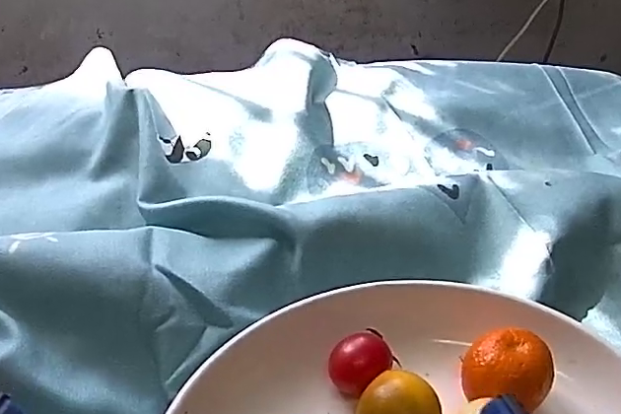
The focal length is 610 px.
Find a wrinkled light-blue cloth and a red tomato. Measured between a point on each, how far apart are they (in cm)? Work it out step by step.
Wrinkled light-blue cloth: at (65, 242), depth ≈ 31.8 cm
Red tomato: at (361, 354), depth ≈ 27.6 cm
Difference in the image plane ≈ 16.0 cm
Depth difference = 31.8 - 27.6 = 4.2 cm
Total distance = sqrt(difference in the image plane^2 + depth difference^2) = sqrt(16.0^2 + 4.2^2) = 16.5 cm
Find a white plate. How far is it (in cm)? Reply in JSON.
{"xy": [602, 398], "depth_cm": 26.4}
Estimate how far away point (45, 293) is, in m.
0.299
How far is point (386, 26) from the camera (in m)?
1.019
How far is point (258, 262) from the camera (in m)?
0.327
